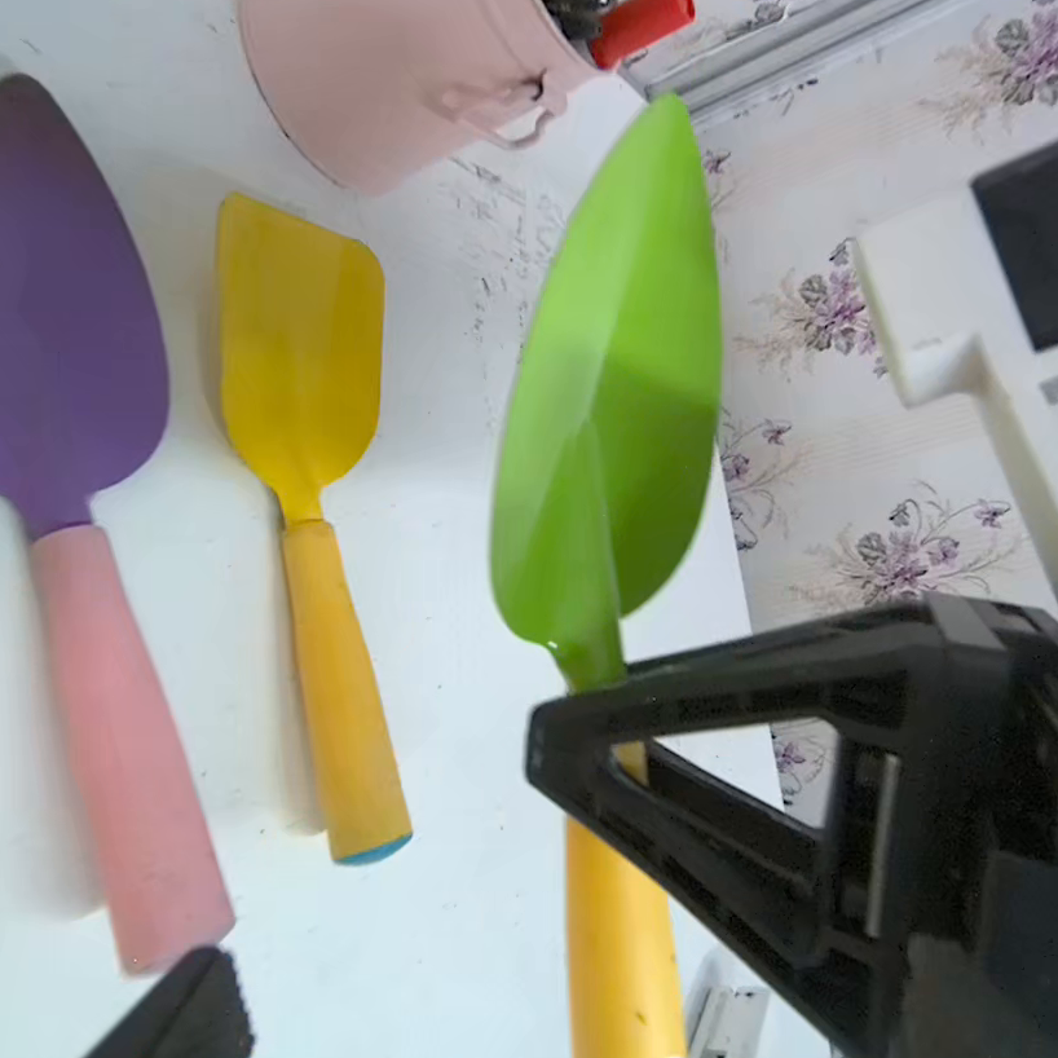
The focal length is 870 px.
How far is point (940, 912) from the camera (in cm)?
13.4
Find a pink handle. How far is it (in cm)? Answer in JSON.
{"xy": [163, 882], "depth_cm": 20.6}
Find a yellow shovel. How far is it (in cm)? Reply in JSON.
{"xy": [302, 278], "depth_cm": 30.2}
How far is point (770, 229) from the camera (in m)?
0.77
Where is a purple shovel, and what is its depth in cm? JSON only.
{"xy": [26, 360], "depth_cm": 22.9}
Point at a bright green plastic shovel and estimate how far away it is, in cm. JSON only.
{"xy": [612, 419], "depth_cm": 17.3}
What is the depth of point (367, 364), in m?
0.32
